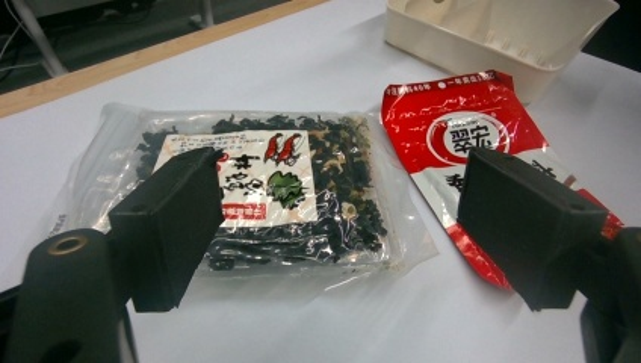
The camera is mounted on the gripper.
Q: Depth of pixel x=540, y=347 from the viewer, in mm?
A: Pixel x=540, y=347 sits about 206 millimetres away.
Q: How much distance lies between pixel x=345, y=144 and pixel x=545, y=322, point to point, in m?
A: Approximately 0.192 metres.
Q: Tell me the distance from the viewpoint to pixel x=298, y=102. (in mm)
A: 354 millimetres from the camera.
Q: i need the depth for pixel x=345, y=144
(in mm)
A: 284 millimetres.
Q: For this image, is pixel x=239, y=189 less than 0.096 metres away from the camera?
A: no
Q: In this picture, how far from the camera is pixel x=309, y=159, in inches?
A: The depth is 10.2 inches.
